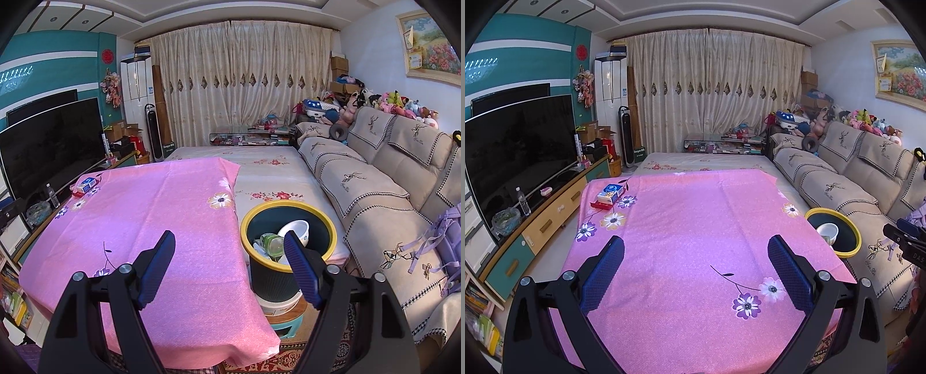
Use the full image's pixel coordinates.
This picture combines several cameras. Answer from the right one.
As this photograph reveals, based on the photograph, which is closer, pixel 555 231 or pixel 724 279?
pixel 724 279

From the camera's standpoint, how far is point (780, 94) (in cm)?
238.6

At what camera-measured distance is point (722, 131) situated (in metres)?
2.88

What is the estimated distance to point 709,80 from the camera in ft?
8.02

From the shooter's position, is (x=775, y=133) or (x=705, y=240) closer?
(x=705, y=240)

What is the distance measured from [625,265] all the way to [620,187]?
0.27 meters

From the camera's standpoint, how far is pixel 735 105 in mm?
2605

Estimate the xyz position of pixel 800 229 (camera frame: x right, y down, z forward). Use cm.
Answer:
(26.1, 9.9, 37.3)

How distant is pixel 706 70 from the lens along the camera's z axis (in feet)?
7.74

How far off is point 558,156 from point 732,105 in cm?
258.0

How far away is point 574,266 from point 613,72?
2.67 m

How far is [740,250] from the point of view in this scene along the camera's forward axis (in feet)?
1.09

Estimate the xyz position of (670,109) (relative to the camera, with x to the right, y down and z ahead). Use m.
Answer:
(-0.386, -1.312, 2.679)

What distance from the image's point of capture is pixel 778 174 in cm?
192.4

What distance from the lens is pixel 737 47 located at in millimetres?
2079

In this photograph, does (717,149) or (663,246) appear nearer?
(663,246)

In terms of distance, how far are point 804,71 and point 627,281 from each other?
3389 mm
